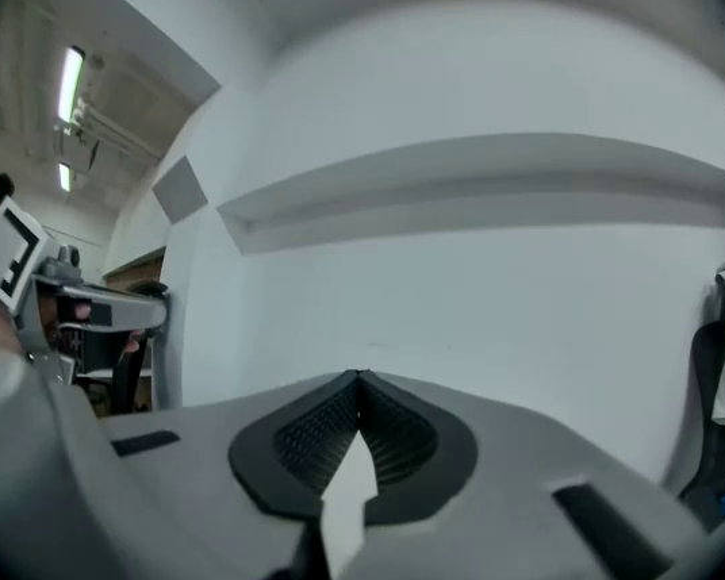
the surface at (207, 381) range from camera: 59 cm
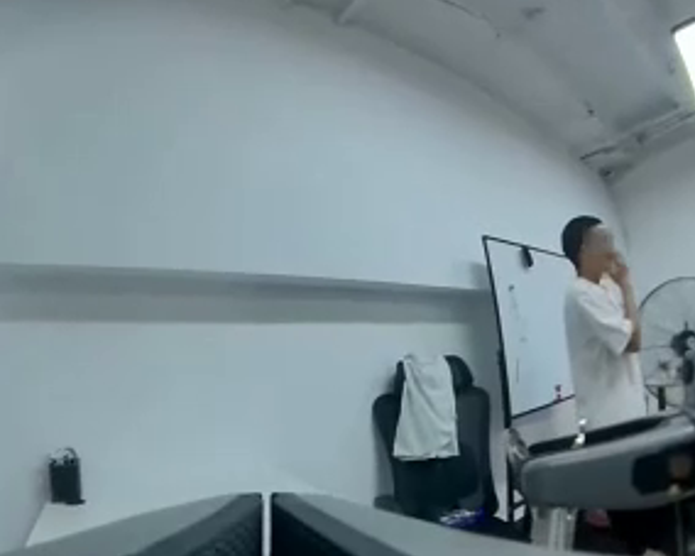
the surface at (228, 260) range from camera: 122 cm
